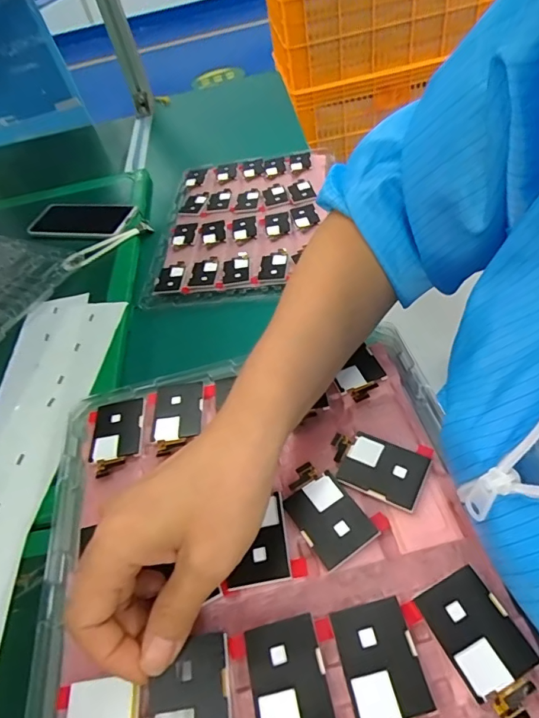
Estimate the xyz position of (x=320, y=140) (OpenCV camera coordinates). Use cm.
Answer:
(16.6, -71.6, 146.4)

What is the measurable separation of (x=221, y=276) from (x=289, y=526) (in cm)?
37.1

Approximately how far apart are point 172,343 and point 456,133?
366mm

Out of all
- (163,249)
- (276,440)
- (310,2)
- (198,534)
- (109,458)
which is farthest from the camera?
(310,2)

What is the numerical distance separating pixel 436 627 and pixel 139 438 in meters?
0.208

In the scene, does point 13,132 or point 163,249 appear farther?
point 13,132

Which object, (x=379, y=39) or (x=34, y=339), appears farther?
(x=379, y=39)

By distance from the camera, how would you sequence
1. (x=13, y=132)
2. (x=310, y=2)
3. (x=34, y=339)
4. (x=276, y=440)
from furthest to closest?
(x=310, y=2) → (x=13, y=132) → (x=34, y=339) → (x=276, y=440)

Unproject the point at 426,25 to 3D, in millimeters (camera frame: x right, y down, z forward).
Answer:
(464, -984, 1319)

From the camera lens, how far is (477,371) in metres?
0.216

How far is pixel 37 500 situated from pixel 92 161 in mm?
852

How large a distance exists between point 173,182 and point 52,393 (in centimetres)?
69.6

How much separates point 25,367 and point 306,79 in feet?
4.194

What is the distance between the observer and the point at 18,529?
0.381m

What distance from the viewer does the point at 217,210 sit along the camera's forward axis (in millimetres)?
654

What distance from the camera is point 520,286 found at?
210 millimetres

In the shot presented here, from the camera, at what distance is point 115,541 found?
0.629ft

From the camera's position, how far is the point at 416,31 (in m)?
1.318

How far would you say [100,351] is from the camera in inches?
20.24

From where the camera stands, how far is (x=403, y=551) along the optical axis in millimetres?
241

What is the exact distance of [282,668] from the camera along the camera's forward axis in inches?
8.30

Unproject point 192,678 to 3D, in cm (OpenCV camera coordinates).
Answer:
(-3.5, 14.6, 20.6)

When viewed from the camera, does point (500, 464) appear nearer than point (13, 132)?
Yes
